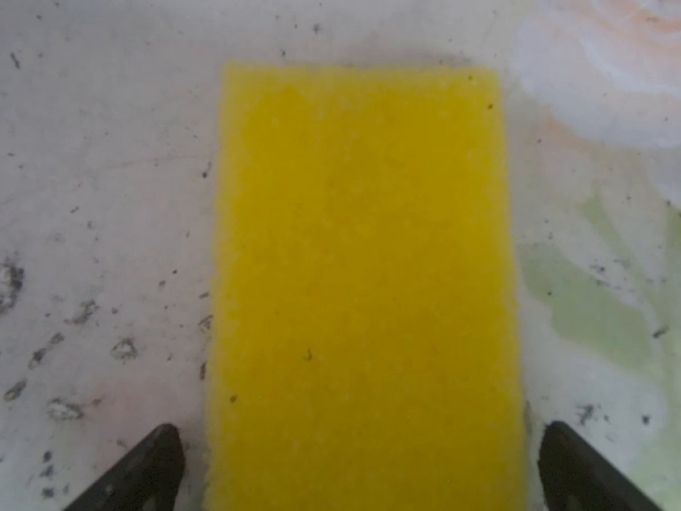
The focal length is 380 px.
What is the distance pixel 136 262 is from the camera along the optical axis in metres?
0.107

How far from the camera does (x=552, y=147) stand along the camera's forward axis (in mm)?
108

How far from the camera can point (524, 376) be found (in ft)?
0.342

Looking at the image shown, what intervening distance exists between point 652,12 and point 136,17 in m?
0.157

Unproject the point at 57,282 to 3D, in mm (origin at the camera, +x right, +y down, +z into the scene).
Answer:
(-75, 6, 107)

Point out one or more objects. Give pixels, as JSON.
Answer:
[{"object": "yellow sponge", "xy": [364, 286]}]

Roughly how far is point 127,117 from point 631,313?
0.152 metres

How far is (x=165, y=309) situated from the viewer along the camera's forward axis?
0.350ft

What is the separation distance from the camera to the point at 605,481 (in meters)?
0.073

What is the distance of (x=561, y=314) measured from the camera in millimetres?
105

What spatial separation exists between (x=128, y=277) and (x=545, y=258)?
4.54 inches

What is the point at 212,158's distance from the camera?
109 millimetres

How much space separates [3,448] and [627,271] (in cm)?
17.3

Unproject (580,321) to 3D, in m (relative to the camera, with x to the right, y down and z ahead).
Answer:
(0.068, 0.017, 0.105)

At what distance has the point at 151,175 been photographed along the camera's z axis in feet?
0.356
